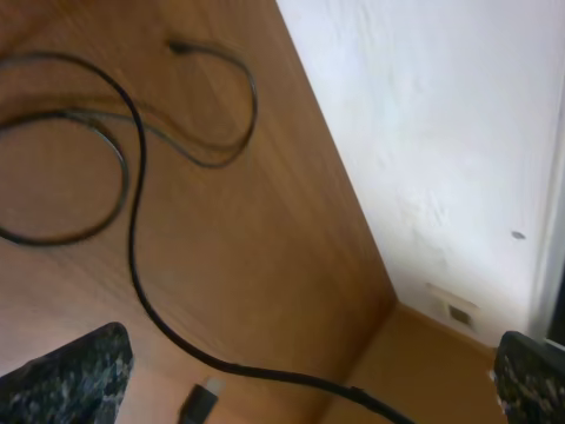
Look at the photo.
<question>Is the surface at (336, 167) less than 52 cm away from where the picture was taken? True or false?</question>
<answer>false</answer>
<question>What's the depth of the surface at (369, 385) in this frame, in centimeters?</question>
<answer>~104.4 cm</answer>
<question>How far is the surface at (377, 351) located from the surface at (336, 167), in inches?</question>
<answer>~25.0 in</answer>
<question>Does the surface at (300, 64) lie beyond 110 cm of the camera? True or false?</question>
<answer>false</answer>
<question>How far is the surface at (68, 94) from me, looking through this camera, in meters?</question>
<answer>~0.401 m</answer>
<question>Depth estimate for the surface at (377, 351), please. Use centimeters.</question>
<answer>~109.4 cm</answer>
